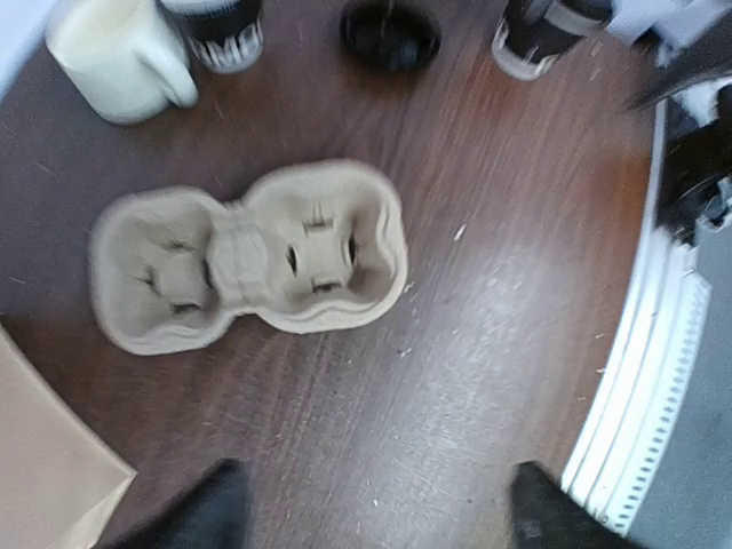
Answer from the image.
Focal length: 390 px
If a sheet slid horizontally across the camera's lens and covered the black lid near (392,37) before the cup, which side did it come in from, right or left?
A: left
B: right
B: right
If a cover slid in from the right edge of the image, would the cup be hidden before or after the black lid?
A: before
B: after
B: after
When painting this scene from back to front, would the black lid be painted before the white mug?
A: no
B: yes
B: yes
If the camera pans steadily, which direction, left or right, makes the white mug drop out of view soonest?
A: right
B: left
A: right
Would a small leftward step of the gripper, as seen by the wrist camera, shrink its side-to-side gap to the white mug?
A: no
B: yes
B: yes
